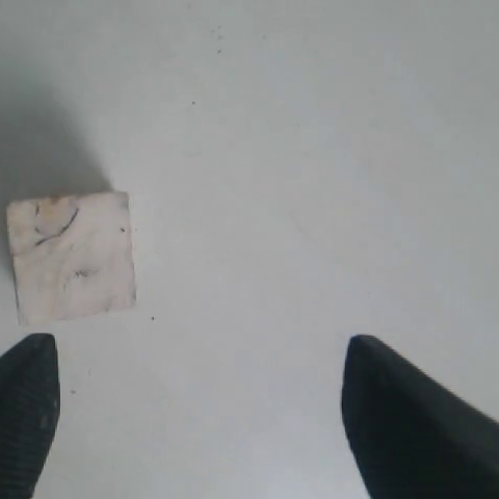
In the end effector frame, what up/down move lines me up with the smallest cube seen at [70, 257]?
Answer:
up 0.004 m
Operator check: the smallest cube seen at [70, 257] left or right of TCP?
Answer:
left
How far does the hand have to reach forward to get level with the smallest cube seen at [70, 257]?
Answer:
0.054 m
